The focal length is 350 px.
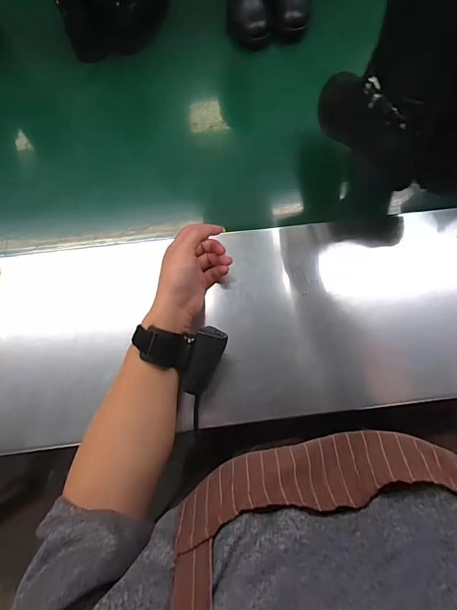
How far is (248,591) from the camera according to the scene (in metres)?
0.23

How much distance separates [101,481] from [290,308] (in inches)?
24.68

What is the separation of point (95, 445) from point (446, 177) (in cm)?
49.3

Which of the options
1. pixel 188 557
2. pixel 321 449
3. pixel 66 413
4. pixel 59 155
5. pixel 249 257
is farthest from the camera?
pixel 249 257

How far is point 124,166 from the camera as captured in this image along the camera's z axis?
2.632ft

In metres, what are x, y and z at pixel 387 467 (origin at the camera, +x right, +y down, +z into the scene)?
(0.106, 0.105, 0.272)

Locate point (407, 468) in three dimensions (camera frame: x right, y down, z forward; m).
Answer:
(0.118, 0.103, 0.268)

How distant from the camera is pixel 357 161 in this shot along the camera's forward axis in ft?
1.54

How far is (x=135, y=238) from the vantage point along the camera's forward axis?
1.664 ft

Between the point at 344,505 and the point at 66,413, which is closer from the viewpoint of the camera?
the point at 344,505

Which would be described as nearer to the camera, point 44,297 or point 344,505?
point 344,505

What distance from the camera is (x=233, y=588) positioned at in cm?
22.8

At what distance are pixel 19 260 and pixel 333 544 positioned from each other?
48.1cm

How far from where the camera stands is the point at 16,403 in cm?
43.3

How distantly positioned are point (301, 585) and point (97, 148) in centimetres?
81.4

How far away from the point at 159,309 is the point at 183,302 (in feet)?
0.09

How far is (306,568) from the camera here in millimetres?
230

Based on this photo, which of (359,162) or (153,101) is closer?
(359,162)

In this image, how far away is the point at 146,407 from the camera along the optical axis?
0.39 m

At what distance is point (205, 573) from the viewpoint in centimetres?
23.9

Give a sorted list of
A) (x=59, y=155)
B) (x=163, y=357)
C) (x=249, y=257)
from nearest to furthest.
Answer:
1. (x=163, y=357)
2. (x=59, y=155)
3. (x=249, y=257)

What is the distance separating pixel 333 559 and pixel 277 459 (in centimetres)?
7.2

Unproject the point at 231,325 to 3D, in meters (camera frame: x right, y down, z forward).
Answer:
(0.001, 0.036, 0.944)
